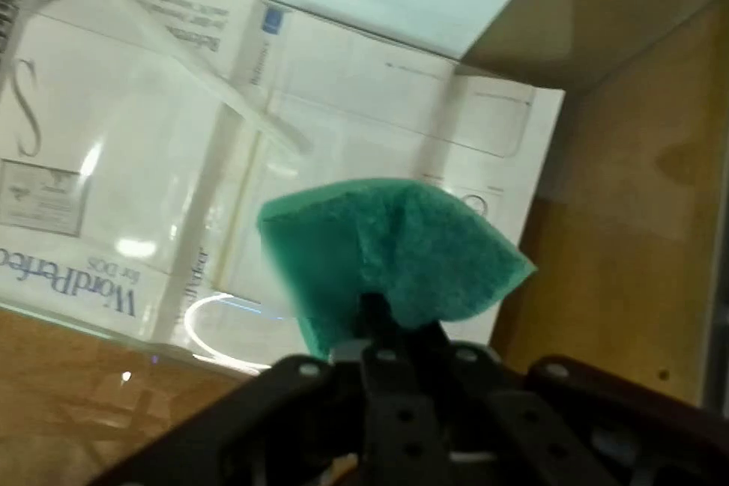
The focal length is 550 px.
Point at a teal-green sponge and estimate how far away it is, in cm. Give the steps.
Pixel: (379, 234)
Edge pixels: (285, 282), (490, 225)
Size in the image = √((490 - 285)² + (282 - 225)²) = 213 px
Physical size ≈ 5.9 cm
Distance = focal length · physical size / size in the image = 550 · 5.9 / 213 = 15.2 cm
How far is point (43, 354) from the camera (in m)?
0.365
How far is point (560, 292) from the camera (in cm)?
33.5
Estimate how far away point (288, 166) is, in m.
0.359
